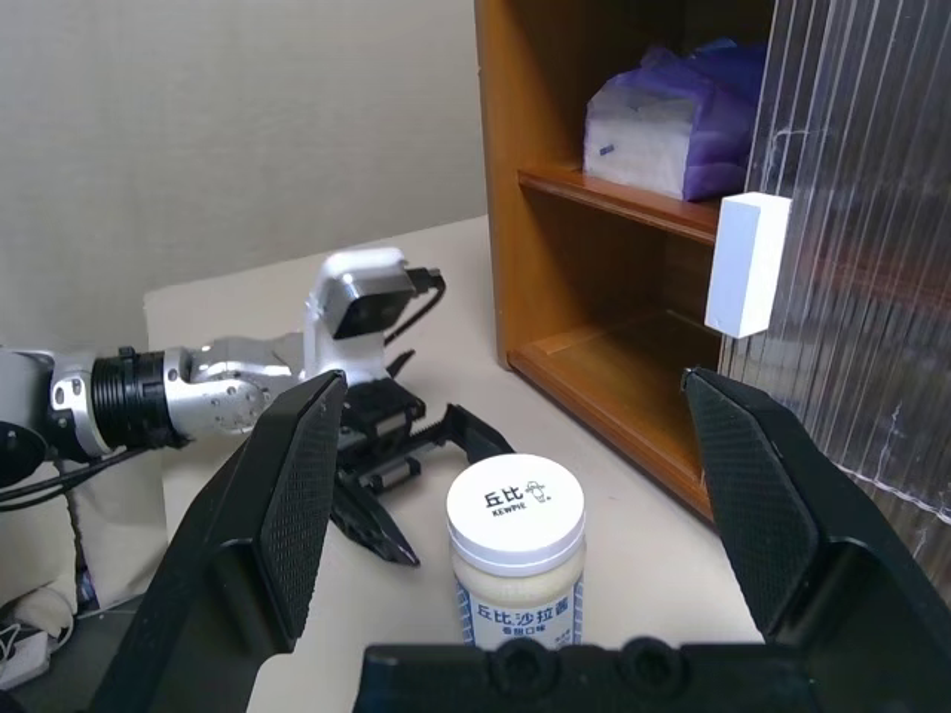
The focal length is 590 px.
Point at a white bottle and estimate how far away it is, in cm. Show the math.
Location: (513, 505)
Edge pixels: (453, 552), (584, 549)
Size in the image = √((584 − 453)² + (552 − 549)²) = 131 px
Real size ≈ 5.1 cm
Depth = focal length × real size / size in the image = 590 × 5.1 / 131 = 23.0 cm
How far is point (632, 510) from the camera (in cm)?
34.3
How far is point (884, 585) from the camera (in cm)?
6.3
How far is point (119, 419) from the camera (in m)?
0.33
